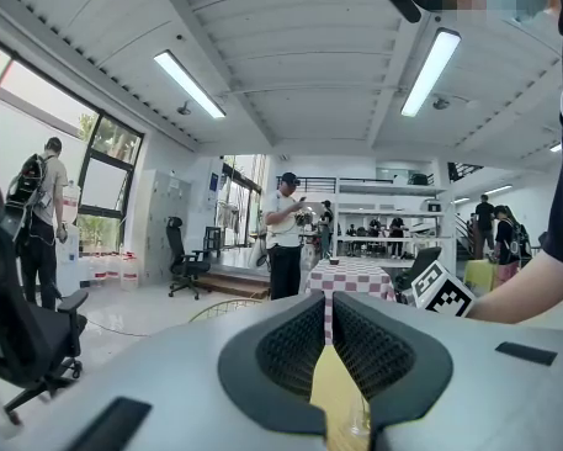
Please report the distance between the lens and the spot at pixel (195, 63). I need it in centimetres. Approximately 184.1 centimetres.
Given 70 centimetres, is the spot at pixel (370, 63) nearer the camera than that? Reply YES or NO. NO.
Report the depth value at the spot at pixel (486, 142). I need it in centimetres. Approximately 207.5 centimetres.
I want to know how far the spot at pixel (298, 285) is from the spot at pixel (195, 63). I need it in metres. Approximately 3.125 metres.
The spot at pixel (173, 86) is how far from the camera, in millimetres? Approximately 2300 millimetres.
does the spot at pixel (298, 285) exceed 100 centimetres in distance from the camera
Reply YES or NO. YES.
